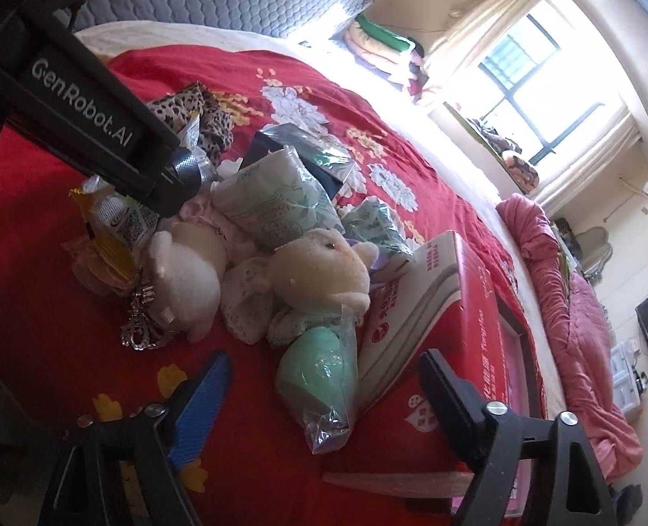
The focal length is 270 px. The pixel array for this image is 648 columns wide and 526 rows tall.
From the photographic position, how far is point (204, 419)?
0.077 metres

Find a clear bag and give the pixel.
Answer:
(321, 374)

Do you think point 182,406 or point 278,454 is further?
point 278,454

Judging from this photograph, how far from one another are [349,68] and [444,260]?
51.06 inches

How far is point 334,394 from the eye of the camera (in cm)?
10.3

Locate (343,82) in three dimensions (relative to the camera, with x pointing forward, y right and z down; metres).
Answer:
(0.755, 0.061, -0.590)

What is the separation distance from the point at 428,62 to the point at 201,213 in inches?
108.73

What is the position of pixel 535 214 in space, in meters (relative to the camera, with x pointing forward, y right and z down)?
(0.883, 0.876, -0.215)

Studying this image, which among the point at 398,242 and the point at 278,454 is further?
the point at 398,242

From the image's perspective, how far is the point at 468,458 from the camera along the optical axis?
57 mm

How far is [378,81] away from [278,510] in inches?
67.40

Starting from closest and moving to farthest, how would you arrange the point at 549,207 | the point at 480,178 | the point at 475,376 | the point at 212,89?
the point at 475,376
the point at 212,89
the point at 480,178
the point at 549,207

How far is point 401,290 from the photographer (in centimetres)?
17.1

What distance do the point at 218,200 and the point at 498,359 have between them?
173 millimetres

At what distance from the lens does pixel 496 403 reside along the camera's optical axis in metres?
0.066

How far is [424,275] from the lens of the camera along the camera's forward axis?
165 mm

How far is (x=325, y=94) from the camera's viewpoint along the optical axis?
51.0cm

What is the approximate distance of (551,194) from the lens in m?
2.147

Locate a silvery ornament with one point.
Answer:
(140, 321)
